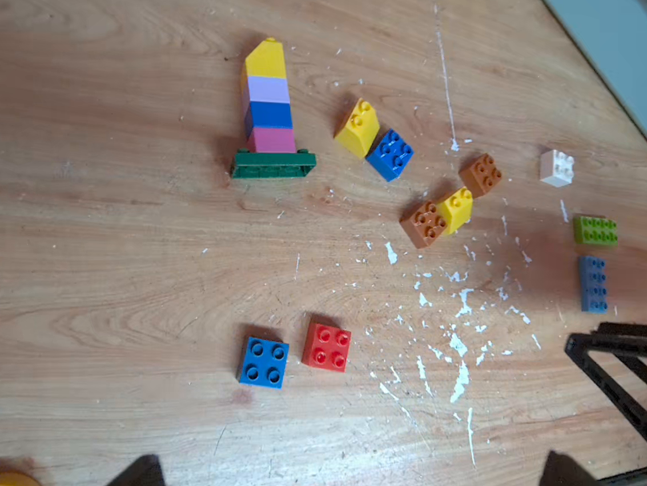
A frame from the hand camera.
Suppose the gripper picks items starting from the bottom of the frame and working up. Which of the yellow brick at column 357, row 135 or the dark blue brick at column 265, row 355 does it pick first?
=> The dark blue brick.
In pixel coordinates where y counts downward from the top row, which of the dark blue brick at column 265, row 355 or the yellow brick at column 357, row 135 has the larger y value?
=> The dark blue brick.
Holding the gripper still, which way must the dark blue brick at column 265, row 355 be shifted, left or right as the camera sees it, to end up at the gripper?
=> Right.
